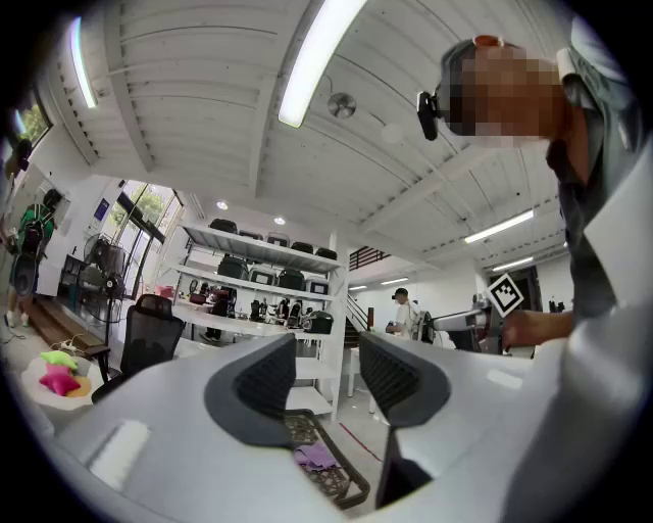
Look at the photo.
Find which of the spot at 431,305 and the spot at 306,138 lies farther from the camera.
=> The spot at 431,305
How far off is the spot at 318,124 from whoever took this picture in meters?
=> About 1.22 m
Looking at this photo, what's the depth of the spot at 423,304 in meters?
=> About 4.28 m
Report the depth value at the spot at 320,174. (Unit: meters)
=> About 1.86 m
